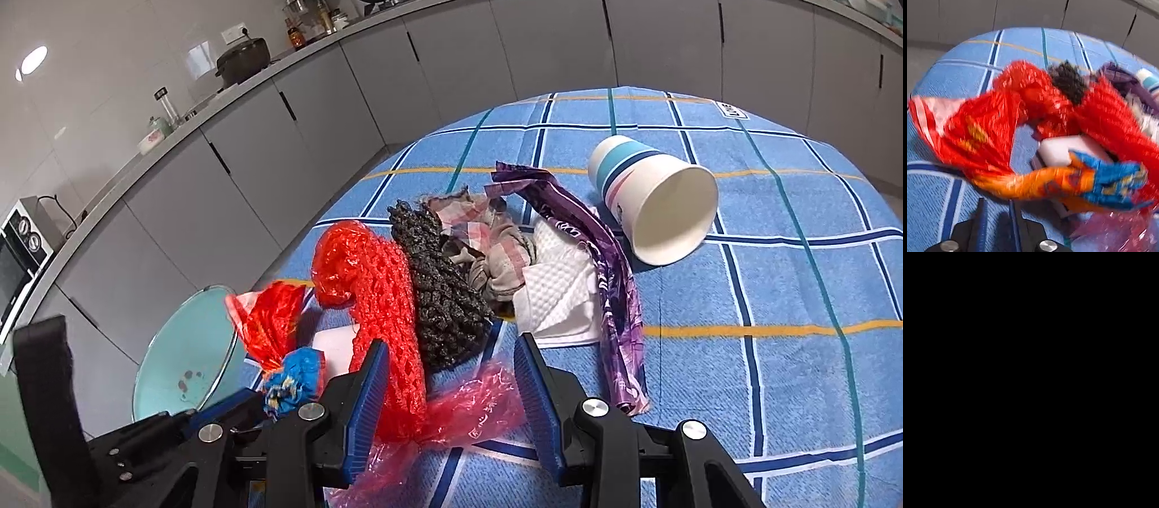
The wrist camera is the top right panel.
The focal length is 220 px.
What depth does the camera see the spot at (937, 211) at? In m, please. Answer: 0.121 m.
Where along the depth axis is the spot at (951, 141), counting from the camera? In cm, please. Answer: About 13.9 cm.
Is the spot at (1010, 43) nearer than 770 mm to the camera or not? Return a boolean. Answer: true
